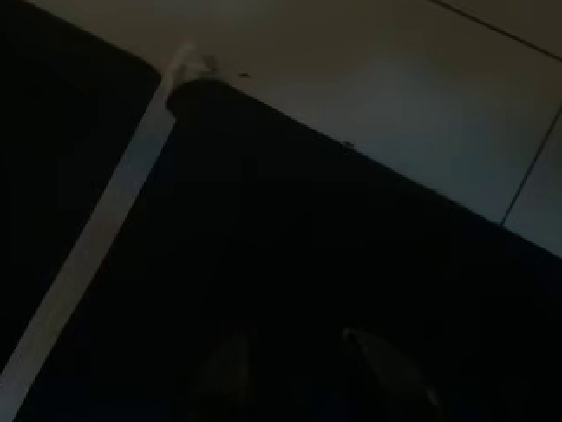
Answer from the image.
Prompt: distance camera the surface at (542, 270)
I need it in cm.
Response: Approximately 68.4 centimetres

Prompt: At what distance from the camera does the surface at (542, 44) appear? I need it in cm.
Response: Approximately 74.2 centimetres

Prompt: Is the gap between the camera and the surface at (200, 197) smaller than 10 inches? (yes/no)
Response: No

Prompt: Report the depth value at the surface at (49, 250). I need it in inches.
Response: Approximately 27.2 inches

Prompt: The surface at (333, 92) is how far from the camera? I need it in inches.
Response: Approximately 28.6 inches

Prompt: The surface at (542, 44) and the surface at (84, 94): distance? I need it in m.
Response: Approximately 0.474 metres

